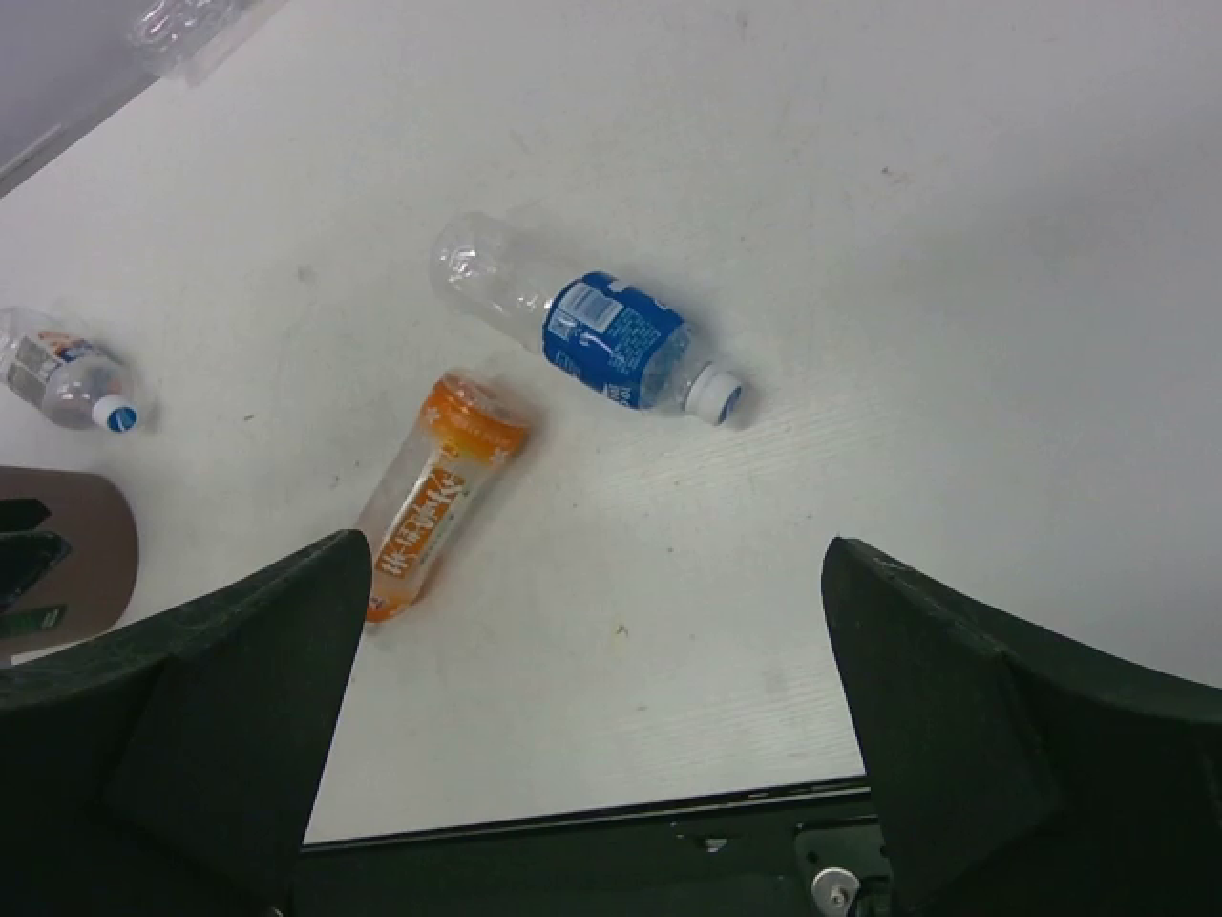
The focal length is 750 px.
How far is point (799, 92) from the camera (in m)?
0.44
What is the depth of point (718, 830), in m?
0.45
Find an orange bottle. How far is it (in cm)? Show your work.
Position in the image: (464, 438)
Opposite edges: (386, 474), (457, 522)
Size in pixels = sqrt((457 - 386)^2 + (522 - 474)^2) = 86 px
Actual size: about 5.6 cm
Depth = focal length * actual size / size in pixels = 750 * 5.6 / 86 = 48.8 cm
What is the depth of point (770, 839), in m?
0.43
